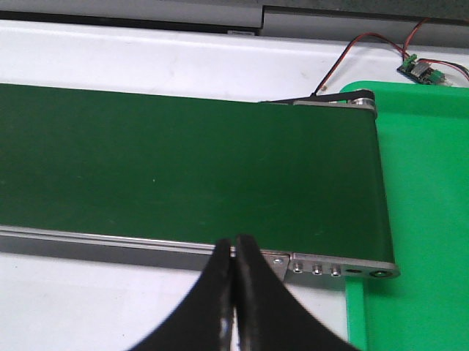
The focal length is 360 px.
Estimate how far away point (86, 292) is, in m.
0.32
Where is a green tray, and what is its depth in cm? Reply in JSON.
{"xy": [415, 311], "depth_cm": 30.7}
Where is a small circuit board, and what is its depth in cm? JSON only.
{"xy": [418, 69], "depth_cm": 45.2}
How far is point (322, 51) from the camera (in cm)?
48.8
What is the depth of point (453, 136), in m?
0.41
